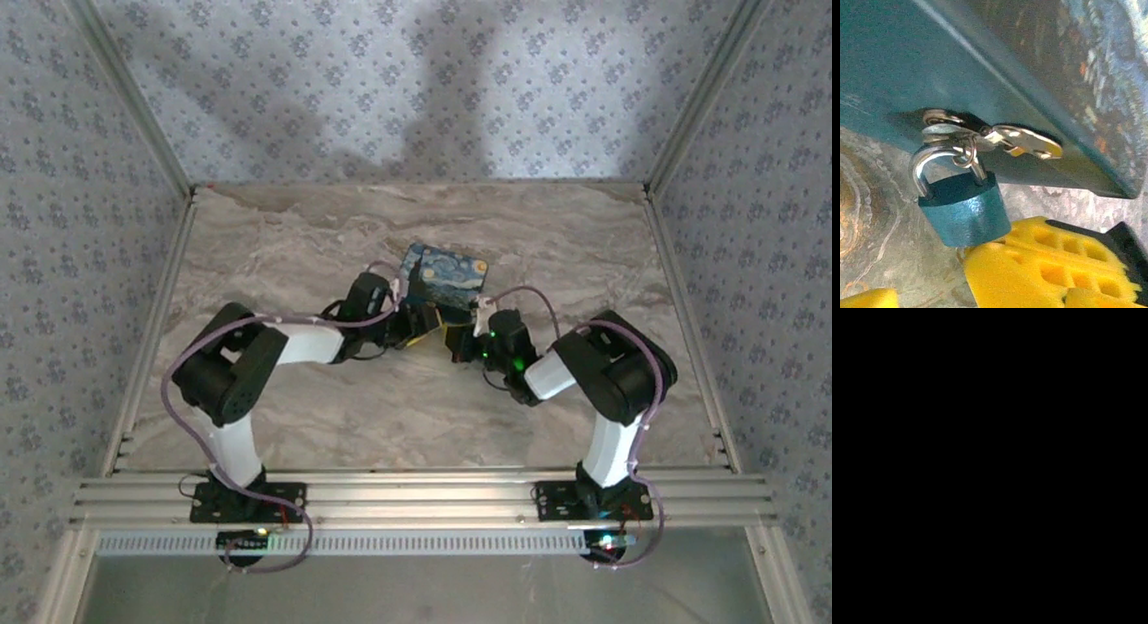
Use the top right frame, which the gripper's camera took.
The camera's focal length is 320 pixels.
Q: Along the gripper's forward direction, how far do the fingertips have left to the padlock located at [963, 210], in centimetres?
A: 1.0 cm in the pointing direction.
